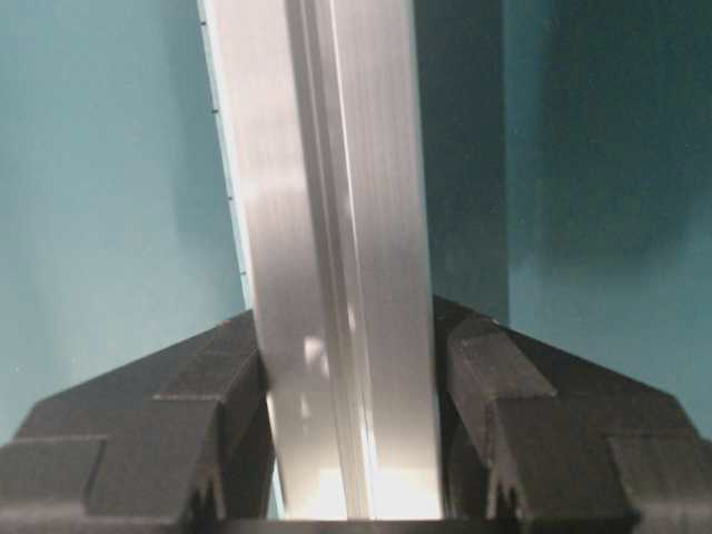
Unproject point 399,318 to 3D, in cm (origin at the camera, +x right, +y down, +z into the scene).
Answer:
(0.8, 0.7, 11.9)

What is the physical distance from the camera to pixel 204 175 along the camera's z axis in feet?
0.551

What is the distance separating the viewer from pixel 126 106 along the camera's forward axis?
0.162m

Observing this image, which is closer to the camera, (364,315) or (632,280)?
(364,315)

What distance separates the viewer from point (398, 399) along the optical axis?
12.4 cm

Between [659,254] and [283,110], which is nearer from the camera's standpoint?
[283,110]

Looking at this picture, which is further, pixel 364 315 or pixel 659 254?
pixel 659 254

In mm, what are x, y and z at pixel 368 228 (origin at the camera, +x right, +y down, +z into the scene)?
(3, -8, 115)

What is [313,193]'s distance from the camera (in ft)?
0.370

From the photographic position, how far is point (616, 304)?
0.175 metres

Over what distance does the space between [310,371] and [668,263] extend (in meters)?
0.097

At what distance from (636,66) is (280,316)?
0.096m

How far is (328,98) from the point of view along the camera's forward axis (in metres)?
0.111

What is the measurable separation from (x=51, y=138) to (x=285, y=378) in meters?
0.087

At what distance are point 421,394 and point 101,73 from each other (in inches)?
3.95

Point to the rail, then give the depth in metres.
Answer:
[324, 167], 0.114 metres

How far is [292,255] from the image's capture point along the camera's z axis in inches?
4.55

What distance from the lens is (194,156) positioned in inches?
6.54
